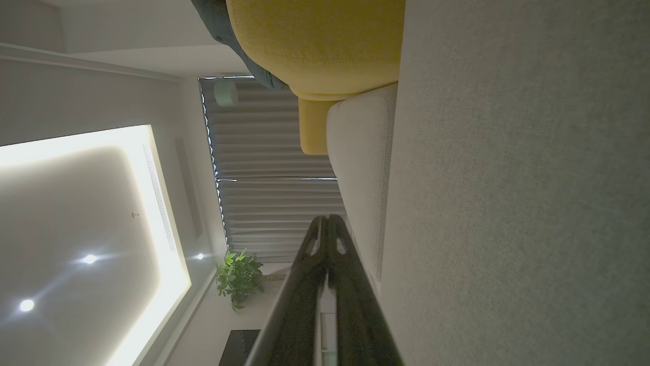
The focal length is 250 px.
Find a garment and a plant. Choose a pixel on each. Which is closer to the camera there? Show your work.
Garment: at (208, 16), depth: about 92.4 cm
Plant: at (240, 273), depth: about 355.3 cm
Compare the depths: 92.4 < 355.3
Answer: garment
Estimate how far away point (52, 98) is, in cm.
169.3
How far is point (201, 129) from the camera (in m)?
3.656
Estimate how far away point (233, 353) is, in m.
2.800
